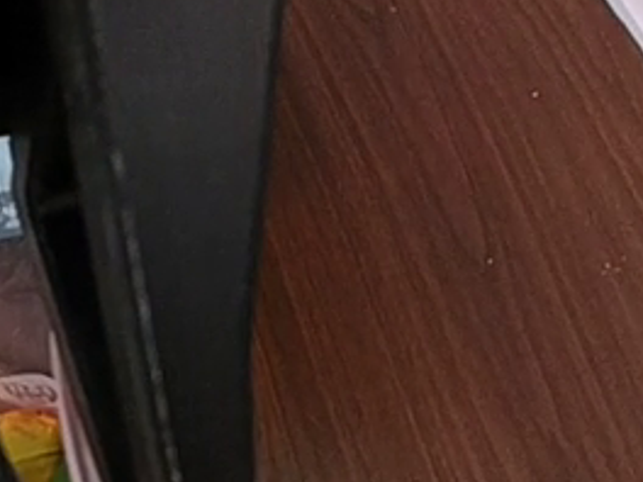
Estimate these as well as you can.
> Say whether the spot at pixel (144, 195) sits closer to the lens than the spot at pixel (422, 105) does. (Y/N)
Y
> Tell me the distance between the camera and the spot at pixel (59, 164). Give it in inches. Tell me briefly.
3.6 in from the camera.
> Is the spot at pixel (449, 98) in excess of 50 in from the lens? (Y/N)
N
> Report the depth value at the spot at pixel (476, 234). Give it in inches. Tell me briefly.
Roughly 20.9 in from the viewpoint.
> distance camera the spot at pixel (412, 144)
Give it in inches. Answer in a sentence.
Its depth is about 21.7 in.
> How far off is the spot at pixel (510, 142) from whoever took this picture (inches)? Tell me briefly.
22.6 in.
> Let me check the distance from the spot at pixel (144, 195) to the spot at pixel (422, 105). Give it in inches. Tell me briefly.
Somewhere around 20.8 in.
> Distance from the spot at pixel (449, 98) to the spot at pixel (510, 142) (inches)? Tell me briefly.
Estimated: 2.1 in.
